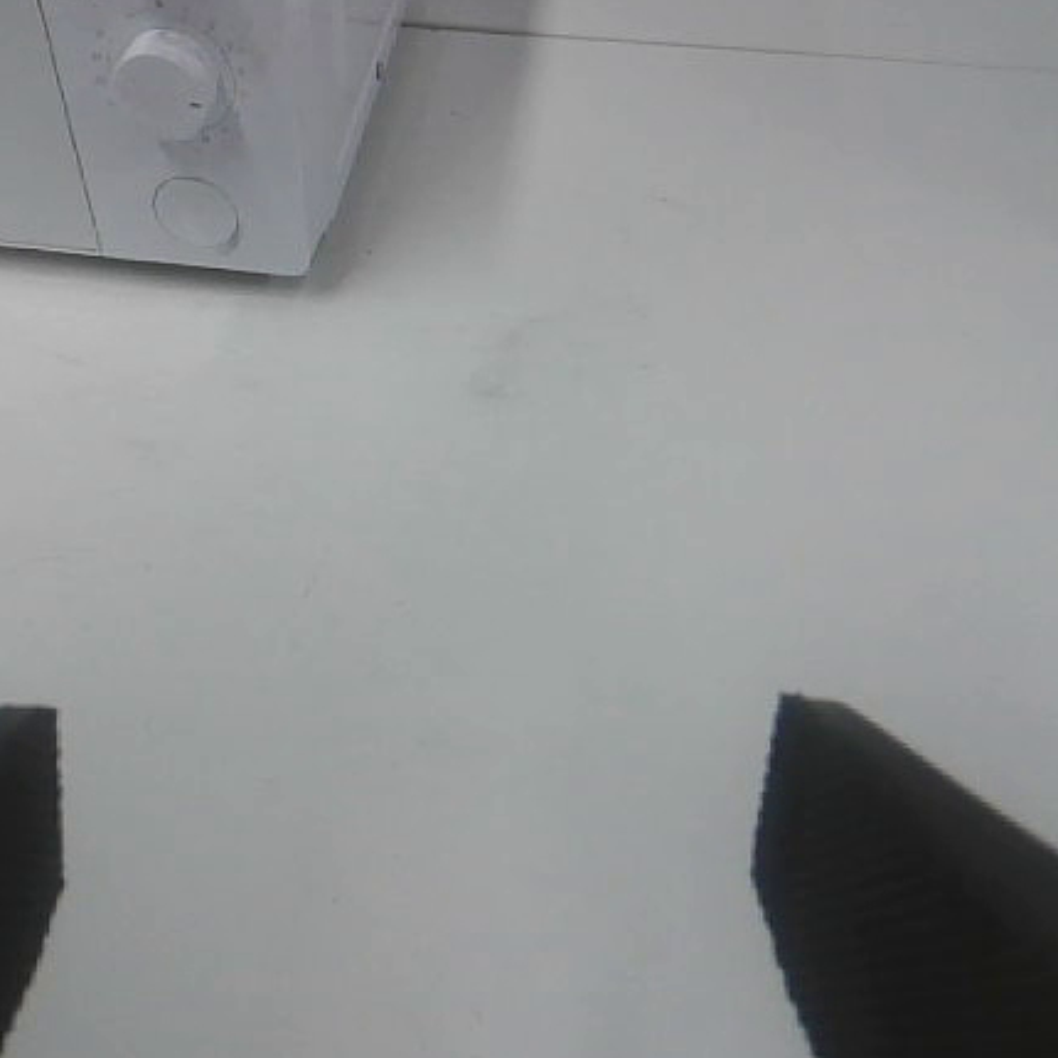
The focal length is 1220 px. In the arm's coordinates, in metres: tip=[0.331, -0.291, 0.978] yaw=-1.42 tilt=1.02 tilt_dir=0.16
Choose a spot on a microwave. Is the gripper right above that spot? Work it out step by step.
Microwave: pixel (129, 94)
Where the gripper would land: below the image
Gap right in the image ≈ -0.101 m
Gap up in the image ≈ 0.343 m
Image right, in the arm's axes = (cos(yaw), sin(yaw)) = (cos(-1.42), sin(-1.42)) = (0.150, -0.989)
Image up, in the arm's axes = (-sin(yaw), cos(yaw)) = (0.989, 0.150)
Move = gap right * image right + gap up * image up = -0.101 * (0.150, -0.989) + 0.343 * (0.989, 0.150) = (0.324, 0.151) m
New position = tip + move = (0.331, -0.291) + (0.324, 0.151) = (0.655, -0.140) m
Length of the move = sqrt(0.324^2 + 0.151^2) = 0.357 m
Lined up (within 0.02 m)? 0.357 >= 0.02, so no
